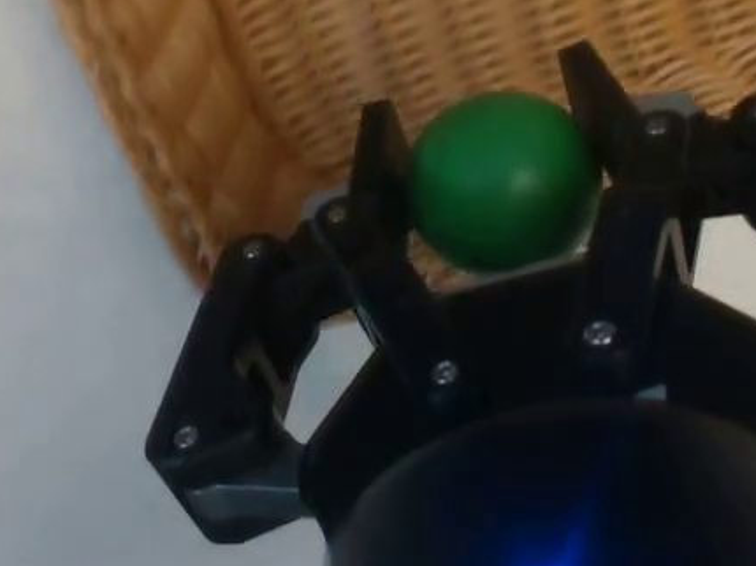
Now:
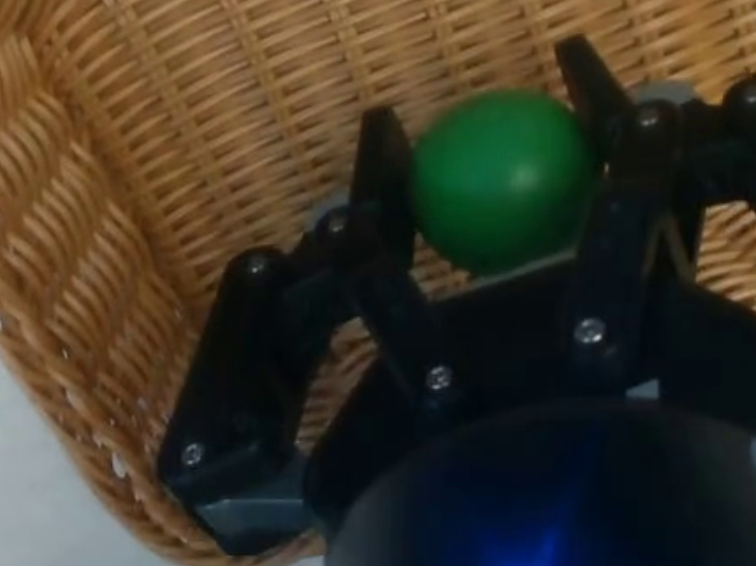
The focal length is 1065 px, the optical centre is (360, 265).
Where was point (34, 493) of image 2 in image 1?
[84, 272]
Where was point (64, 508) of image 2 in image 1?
[110, 289]
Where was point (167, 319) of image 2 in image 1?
[232, 106]
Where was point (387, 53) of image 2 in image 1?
out of view
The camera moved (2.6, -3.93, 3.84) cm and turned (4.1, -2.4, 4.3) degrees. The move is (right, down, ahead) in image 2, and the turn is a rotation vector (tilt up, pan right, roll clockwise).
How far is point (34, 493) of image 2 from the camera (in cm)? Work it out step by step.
Same point in image 1: (84, 272)
Lens distortion: small
Corrected for the turn = (84, 272) rotated by (-4.1, 2.4, -4.3) degrees = (134, 367)
Shift in y = 367 - 493 = -126 px
Pixels from centre = 367 - 265 = 102 px
Depth = (focal length * move down - pixels from centre * move ahead) / shift = (1065 * (-3.93) - 102 * 3.84) / (-126) = (-4185.45 - 391.68) / (-126) = -4577.13 / (-126) = 36.3 cm
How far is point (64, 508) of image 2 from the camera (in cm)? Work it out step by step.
Same point in image 1: (110, 289)
Lens distortion: small
Corrected for the turn = (110, 289) rotated by (-4.1, 2.4, -4.3) degrees = (161, 382)
Shift in y = 382 - 508 = -126 px
Pixels from centre = 382 - 265 = 117 px
Depth = (focal length * move down - pixels from centre * move ahead) / shift = (1065 * (-3.93) - 117 * 3.84) / (-126) = (-4185.45 - 449.28) / (-126) = -4634.73 / (-126) = 36.8 cm
